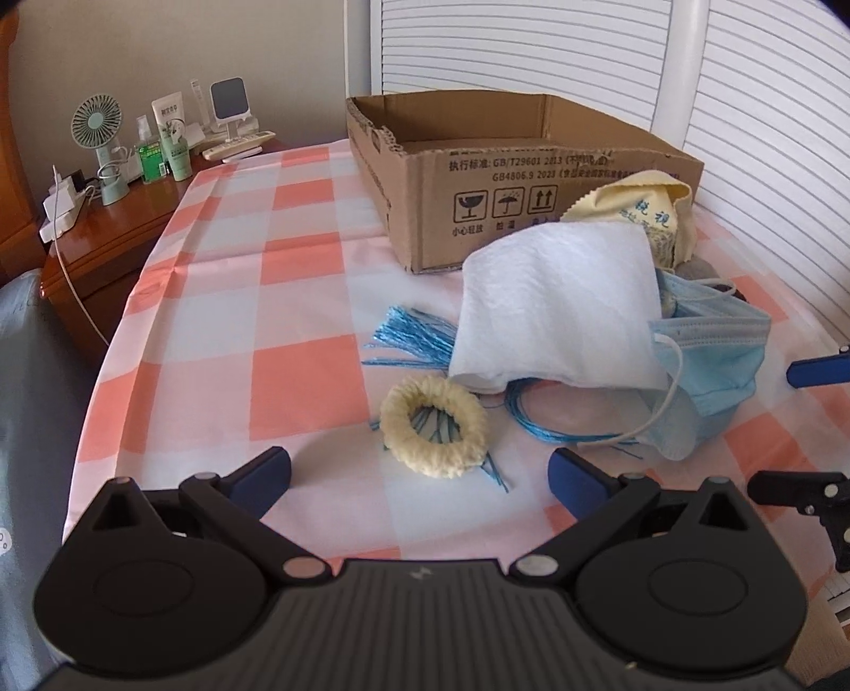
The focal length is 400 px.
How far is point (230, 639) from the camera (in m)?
0.040
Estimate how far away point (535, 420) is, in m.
0.168
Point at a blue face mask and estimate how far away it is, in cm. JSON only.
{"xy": [718, 332], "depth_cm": 15.2}
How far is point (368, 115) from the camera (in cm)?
36.3
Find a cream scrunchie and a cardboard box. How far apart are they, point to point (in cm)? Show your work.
Cream scrunchie: pixel (432, 459), depth ≈ 14.7 cm
Cardboard box: pixel (458, 171), depth ≈ 19.2 cm
Gap in the image plane ≈ 13.8 cm
Depth gap = 19.2 - 14.7 = 4.5 cm
Total distance = √(gap in the image plane² + depth gap²) = √(13.8² + 4.5²) = 14.5 cm
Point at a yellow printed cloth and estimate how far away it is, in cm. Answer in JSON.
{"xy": [653, 200], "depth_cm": 19.0}
